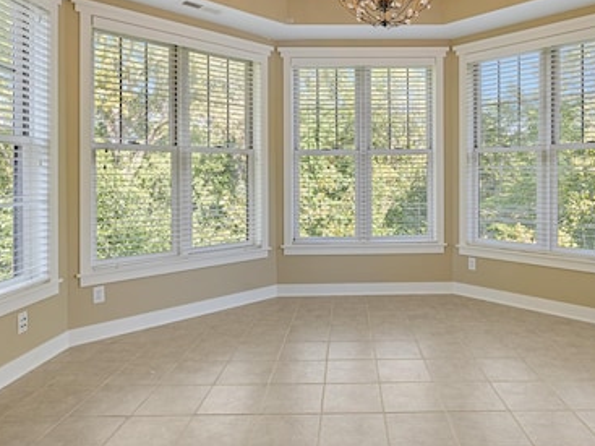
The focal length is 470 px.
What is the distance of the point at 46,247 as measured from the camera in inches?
140

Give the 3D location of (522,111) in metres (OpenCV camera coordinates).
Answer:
(2.12, -1.05, 4.14)

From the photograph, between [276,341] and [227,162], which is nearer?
[276,341]

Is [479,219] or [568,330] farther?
[479,219]

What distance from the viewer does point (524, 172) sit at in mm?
4203

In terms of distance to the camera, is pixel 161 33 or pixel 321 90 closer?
pixel 161 33

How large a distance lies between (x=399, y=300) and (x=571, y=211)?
5.88 ft

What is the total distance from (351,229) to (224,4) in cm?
244

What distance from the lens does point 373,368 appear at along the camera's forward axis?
123 inches

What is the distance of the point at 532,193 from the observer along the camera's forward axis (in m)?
4.16

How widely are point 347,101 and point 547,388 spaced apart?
10.4 ft

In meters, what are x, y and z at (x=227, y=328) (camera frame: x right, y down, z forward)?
(-0.54, 0.84, 4.08)

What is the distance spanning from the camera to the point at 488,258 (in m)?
4.52

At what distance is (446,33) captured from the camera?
171 inches

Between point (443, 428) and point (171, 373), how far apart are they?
1.73 metres

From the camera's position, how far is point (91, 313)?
3925 millimetres

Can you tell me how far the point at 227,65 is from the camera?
4506mm

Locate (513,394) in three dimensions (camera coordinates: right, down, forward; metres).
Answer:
(1.23, 0.96, 2.65)

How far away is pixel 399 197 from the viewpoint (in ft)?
15.9

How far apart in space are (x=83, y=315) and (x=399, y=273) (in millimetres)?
2821

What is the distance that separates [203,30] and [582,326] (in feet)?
13.5
